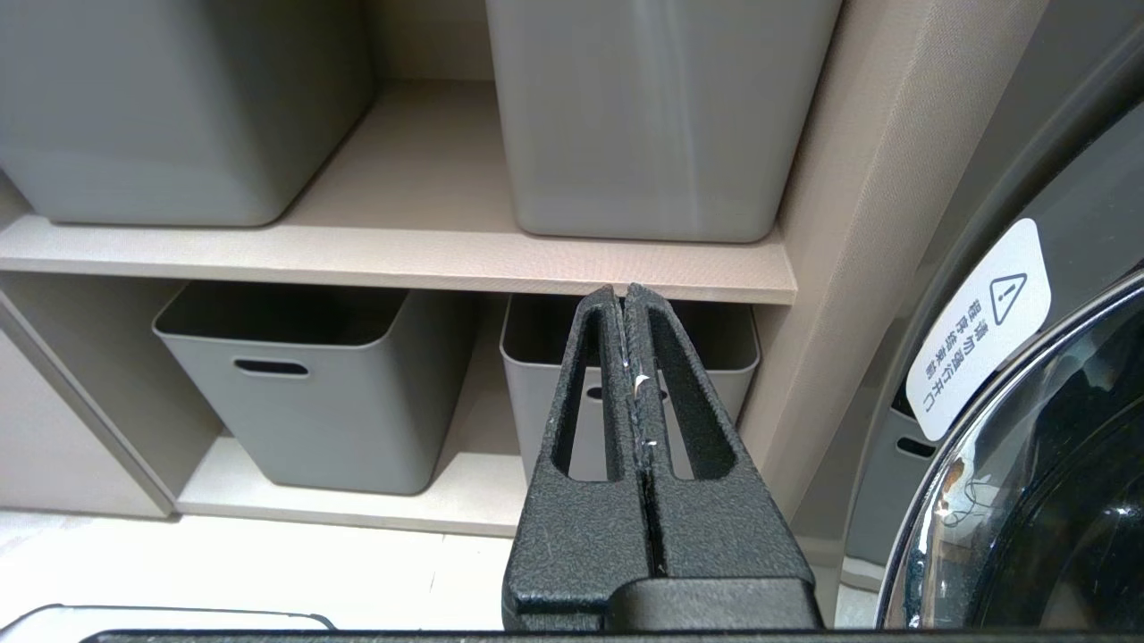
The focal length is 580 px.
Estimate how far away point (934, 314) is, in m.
0.257
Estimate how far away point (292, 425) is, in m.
0.680
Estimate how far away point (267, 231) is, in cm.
53.3
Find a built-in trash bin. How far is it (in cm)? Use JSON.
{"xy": [323, 364], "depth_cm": 59.6}
